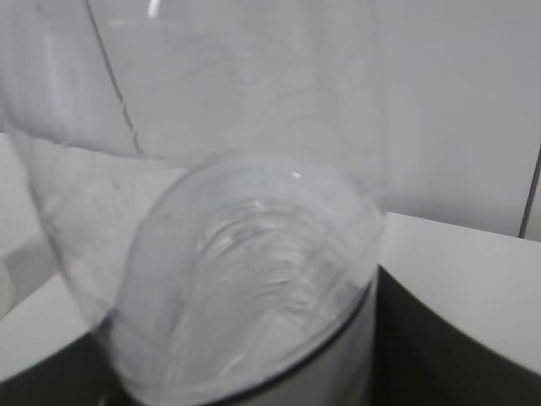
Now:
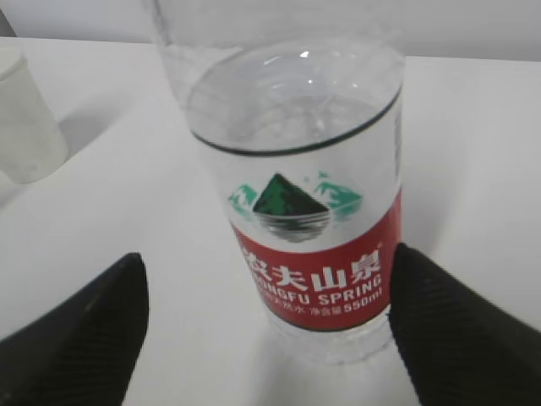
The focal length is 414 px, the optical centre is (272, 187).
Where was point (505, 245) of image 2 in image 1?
out of view
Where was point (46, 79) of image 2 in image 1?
[9, 193]
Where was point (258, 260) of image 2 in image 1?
out of view
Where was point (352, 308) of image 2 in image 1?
out of view
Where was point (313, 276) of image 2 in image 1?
out of view
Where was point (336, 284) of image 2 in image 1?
out of view
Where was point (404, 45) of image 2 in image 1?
[372, 198]
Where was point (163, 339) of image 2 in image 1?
out of view
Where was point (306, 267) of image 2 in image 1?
out of view
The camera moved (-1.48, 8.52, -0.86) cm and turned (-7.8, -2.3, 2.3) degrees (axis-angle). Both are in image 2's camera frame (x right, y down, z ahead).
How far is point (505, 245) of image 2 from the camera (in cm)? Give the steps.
Match in image 1: out of view, so can't triangulate
Depth ≈ 21.1 cm
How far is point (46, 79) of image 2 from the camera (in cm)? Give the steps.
Match in image 1: (9, 193)
Lens distortion: small
Corrected for the turn = (9, 193) rotated by (7.8, 2.3, -2.3) degrees = (30, 147)
Disparity in y = 147 − 79 = 68 px
Pixels from centre = 147 − 187 = -40 px
Depth = (focal length × move down − pixels from centre × move ahead) ÷ disparity = (414 × 8.52 − (-40) × (-0.86)) ÷ 68 = (3527.28 − 34.4) ÷ 68 = 3492.88 ÷ 68 = 51.4 cm
